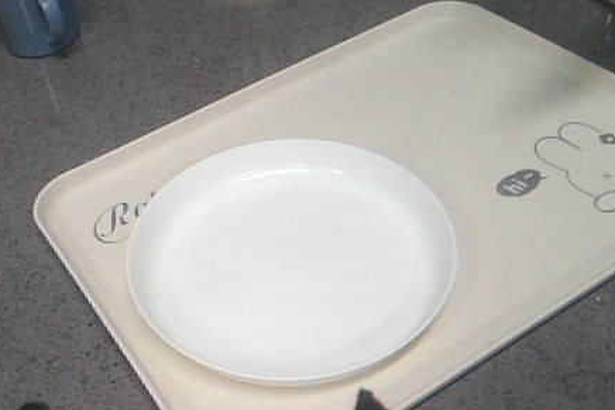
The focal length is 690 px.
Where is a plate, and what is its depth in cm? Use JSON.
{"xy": [289, 262], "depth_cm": 40.4}
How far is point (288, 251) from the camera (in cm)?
41.0
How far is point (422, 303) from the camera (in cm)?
36.9
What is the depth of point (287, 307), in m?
0.384
